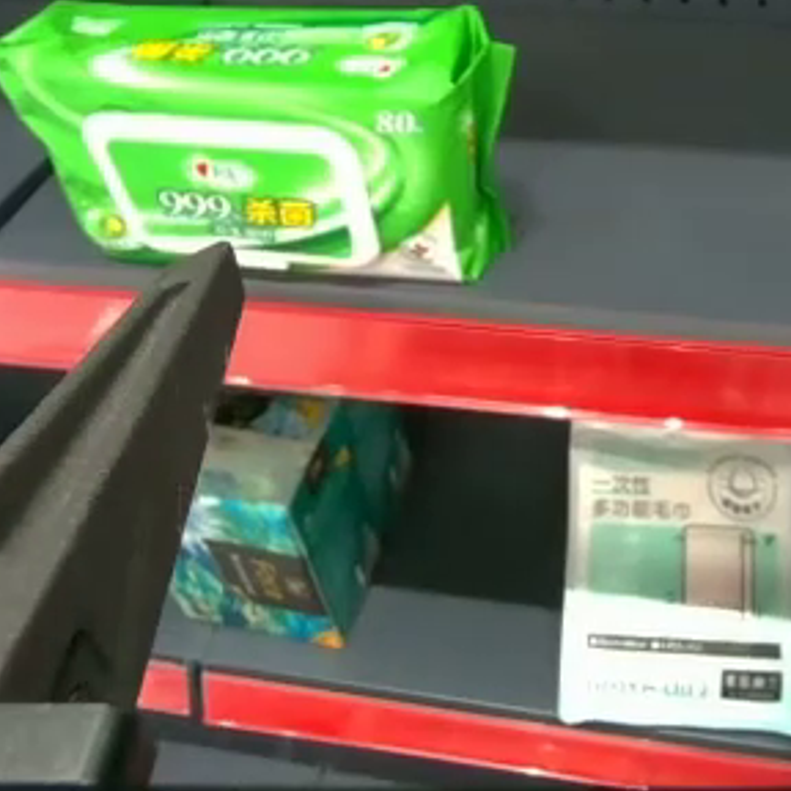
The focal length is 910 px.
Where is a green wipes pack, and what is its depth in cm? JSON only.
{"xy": [256, 138], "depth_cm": 34.6}
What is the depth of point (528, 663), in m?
0.69
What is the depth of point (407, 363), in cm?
39.5
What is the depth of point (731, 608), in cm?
64.6
